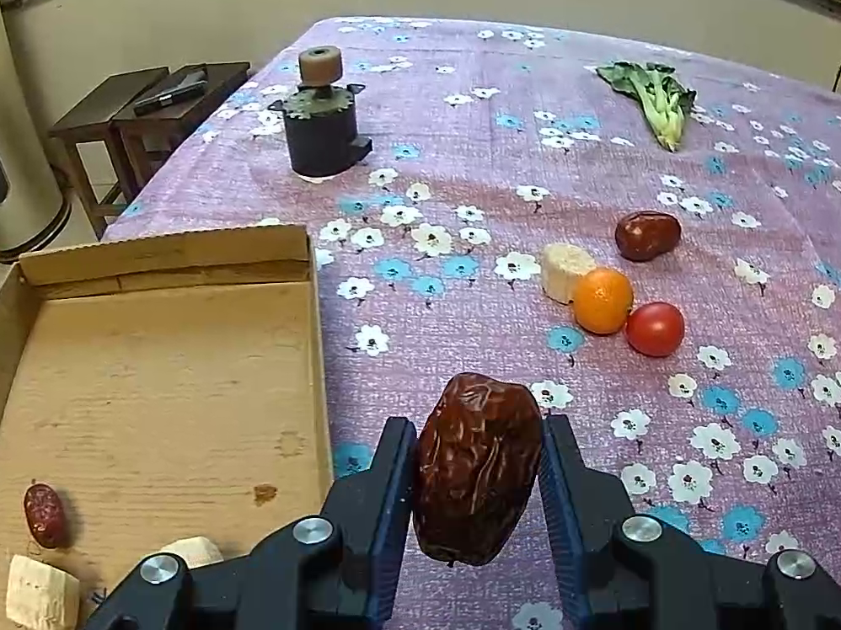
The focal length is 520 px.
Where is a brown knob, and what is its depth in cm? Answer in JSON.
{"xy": [320, 62], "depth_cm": 34.2}
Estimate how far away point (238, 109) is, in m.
0.451
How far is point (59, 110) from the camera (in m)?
1.376
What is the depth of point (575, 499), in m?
0.088
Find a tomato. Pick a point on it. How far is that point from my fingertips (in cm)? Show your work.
Where the fingertips would meet: at (473, 433), depth ≈ 13.1 cm
Tomato: at (657, 325), depth ≈ 26.6 cm
Forward = object depth − fingertip depth = 26.6 − 13.1 = 13.5 cm
Right of the fingertips ≈ 9.8 cm
Down from the fingertips ≈ -2.0 cm
Distance = √(forward² + right² + down²) = √(13.5² + 9.8² + (-2.0)²) = 16.8 cm
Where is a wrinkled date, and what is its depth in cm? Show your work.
Pixel: (479, 446)
Edge pixels: (419, 460), (533, 481)
Size in the image = √((533 − 419)² + (481 − 460)²) = 116 px
Physical size ≈ 2.5 cm
Distance from the camera = focal length × physical size ÷ size in the image = 520 × 2.5 ÷ 116 = 11.2 cm
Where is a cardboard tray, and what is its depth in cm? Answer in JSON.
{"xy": [152, 378], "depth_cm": 23.6}
